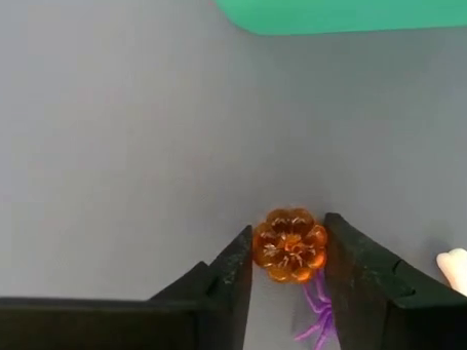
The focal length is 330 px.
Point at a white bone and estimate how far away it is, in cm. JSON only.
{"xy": [454, 260], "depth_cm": 9.9}
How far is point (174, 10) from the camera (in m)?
0.099
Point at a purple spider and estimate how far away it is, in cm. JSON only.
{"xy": [321, 325], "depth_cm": 10.5}
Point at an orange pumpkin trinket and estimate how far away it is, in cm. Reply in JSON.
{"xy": [289, 238], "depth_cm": 9.5}
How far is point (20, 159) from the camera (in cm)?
10.4
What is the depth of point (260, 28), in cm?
9.8
